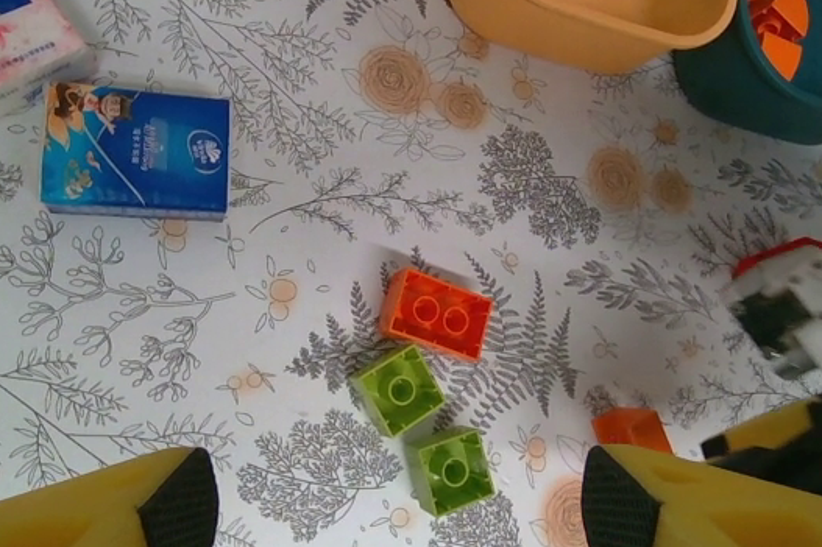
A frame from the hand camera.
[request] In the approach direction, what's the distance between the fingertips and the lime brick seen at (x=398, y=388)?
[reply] 157 mm along the approach axis.
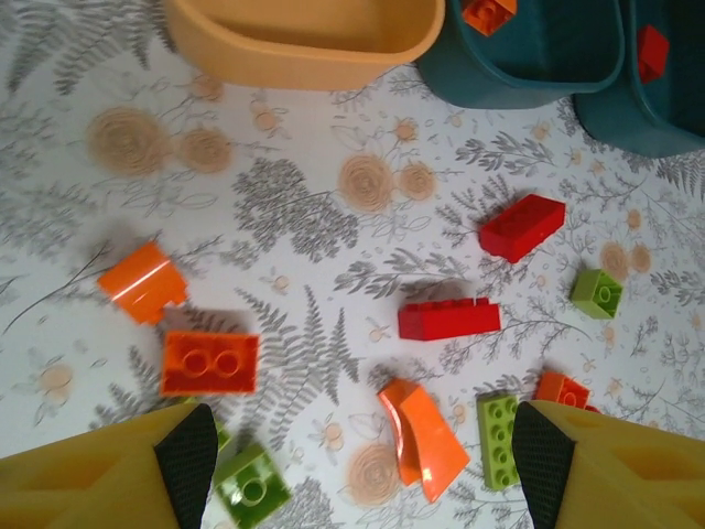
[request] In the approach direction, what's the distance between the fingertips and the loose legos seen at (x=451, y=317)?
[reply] 166 mm along the approach axis.
